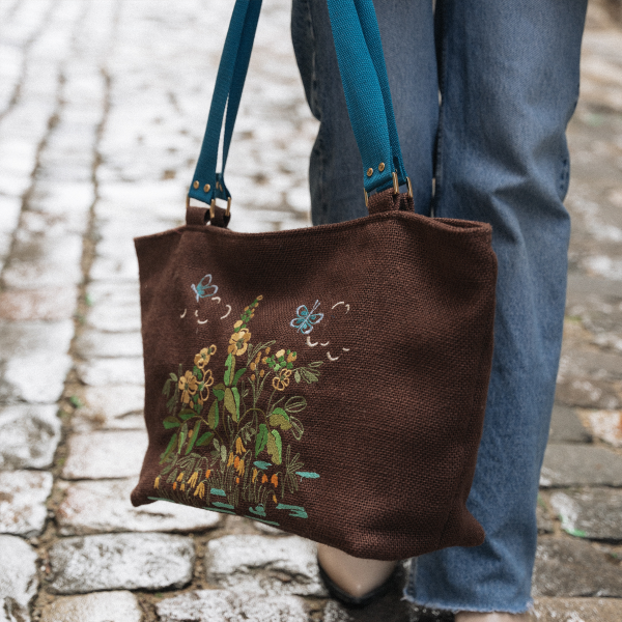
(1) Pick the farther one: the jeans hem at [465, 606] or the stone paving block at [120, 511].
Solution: The stone paving block
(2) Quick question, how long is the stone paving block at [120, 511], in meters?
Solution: 0.227 m
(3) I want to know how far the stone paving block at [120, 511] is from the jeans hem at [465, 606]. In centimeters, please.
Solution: 51.8 cm
